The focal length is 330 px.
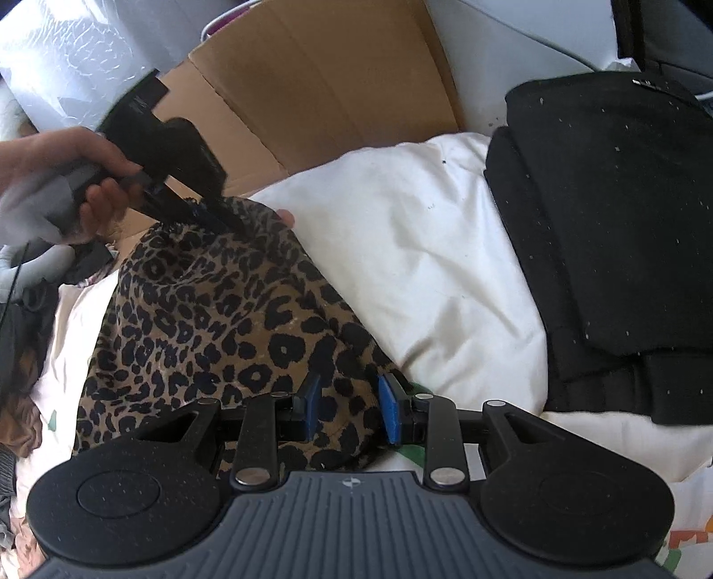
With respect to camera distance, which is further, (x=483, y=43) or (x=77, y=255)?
(x=77, y=255)

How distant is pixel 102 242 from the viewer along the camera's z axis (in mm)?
666

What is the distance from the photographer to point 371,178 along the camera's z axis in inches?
10.94

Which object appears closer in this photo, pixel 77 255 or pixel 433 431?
pixel 433 431

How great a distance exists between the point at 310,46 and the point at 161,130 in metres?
0.195

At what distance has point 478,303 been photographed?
0.172 metres

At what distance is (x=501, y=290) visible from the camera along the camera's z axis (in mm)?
171

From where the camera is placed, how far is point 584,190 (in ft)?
0.486

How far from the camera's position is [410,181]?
25.4cm

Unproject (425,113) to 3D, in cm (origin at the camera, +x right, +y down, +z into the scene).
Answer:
(7.2, -20.9, 31.4)

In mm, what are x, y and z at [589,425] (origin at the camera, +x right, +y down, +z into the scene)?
(102, 53, 114)

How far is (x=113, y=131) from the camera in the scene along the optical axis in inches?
6.03

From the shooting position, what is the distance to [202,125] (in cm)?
37.1

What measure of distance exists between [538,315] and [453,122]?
0.264 metres

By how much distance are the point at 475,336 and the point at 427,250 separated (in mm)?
72

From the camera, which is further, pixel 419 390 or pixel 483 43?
pixel 483 43

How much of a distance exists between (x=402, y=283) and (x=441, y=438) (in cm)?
14.3

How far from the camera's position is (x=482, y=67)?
0.816 ft

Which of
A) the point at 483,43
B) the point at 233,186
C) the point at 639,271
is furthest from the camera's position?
the point at 233,186

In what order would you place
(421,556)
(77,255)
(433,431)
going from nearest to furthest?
(421,556), (433,431), (77,255)

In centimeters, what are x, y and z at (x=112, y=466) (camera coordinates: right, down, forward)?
(-5.0, 3.2, 4.8)

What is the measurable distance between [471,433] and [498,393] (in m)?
0.065

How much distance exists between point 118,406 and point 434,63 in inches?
16.95
